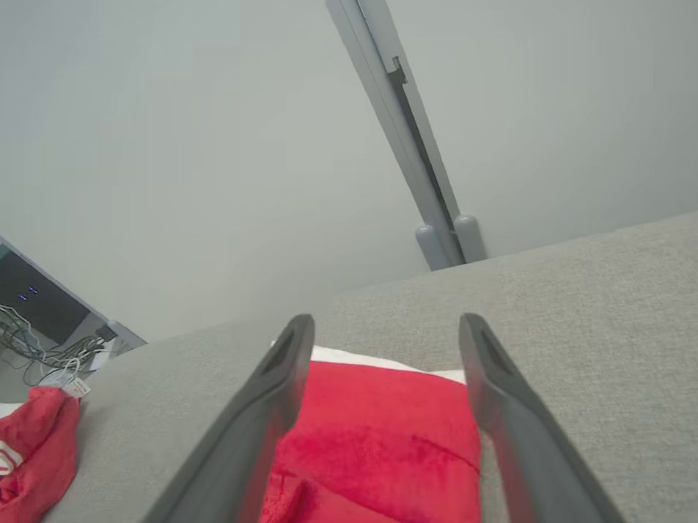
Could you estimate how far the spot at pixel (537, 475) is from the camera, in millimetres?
56
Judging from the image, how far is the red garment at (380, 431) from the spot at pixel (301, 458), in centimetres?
4.9
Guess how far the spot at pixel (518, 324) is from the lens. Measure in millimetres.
247
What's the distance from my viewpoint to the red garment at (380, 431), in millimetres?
184
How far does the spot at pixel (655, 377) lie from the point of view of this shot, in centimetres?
17.4
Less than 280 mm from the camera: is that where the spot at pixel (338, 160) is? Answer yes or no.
No.
